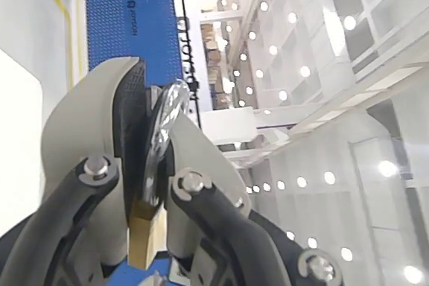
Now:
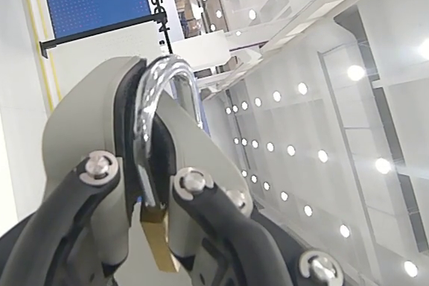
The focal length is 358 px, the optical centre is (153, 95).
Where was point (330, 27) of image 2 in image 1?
[362, 118]
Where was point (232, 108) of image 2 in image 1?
[253, 187]
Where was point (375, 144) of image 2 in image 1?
[405, 249]
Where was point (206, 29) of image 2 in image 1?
[235, 104]
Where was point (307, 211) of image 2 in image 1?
out of view
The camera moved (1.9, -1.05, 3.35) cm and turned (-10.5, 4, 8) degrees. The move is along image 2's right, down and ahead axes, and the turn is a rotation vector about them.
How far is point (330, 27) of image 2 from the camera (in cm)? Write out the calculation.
In image 1: (362, 118)
Lens distortion: small
Without the rotation = (362, 118) rotated by (10.5, -4, -8) degrees = (329, 26)
Parallax in x = 329 - 330 = -1 px, too small to triangulate
Depth by eye ~ 637.3 cm
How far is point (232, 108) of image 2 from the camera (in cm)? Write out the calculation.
In image 1: (253, 187)
Lens distortion: small
Without the rotation = (253, 187) rotated by (10.5, -4, -8) degrees = (231, 106)
Parallax in y = 106 - 108 = -2 px, too small to triangulate
Depth by eye ~ 801.1 cm
